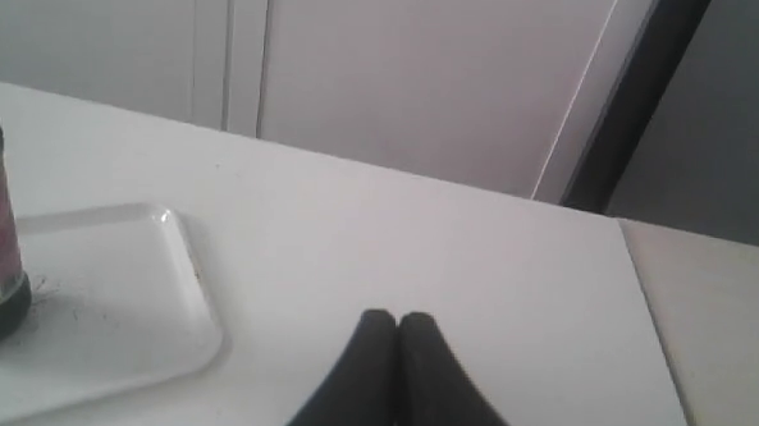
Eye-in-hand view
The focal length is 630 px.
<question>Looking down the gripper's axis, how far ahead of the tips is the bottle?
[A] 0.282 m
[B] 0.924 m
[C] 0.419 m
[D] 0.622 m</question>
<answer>[A]</answer>
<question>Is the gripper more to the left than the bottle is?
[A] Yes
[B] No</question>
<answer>[B]</answer>
